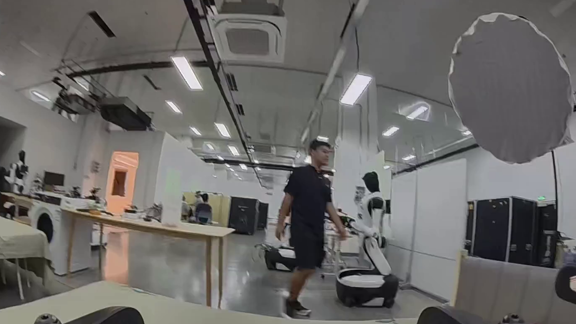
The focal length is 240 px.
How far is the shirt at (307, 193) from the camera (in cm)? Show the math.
Physical size ~ 57.4 cm
Endpoints: (304, 225), (311, 165)
Size in the image = sqrt((311 - 304)**2 + (225 - 165)**2) = 60 px
Distance from the camera = focal length * physical size / size in the image = 240 * 57.4 / 60 = 229.6 cm
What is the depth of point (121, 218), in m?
1.919
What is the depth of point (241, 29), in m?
2.669
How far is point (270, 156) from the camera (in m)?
9.342
